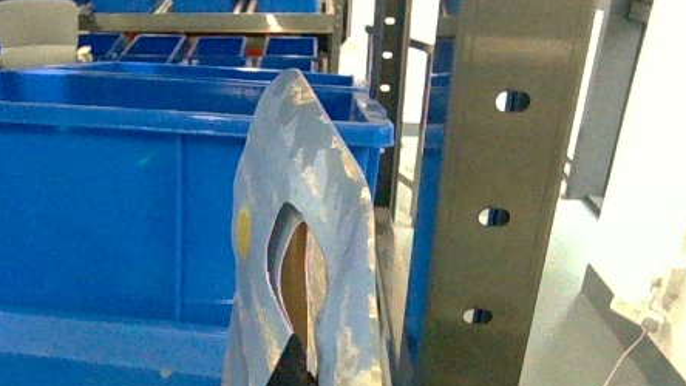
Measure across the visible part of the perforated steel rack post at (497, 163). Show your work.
Real size ≈ 4.9 cm
Edge pixels: (442, 155), (561, 174)
Apparent size = √((561 − 442)² + (174 − 155)²) = 121 px
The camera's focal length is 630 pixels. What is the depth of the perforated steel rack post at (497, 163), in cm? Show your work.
Depth = focal length × real size ÷ apparent size = 630 × 4.9 ÷ 121 = 25.5 cm
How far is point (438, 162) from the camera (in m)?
0.26
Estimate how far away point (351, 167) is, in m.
0.10
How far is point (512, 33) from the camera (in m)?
0.23
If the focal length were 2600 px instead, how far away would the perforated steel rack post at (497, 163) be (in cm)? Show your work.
Depth = focal length × real size ÷ apparent size = 2600 × 4.9 ÷ 121 = 105.3 cm
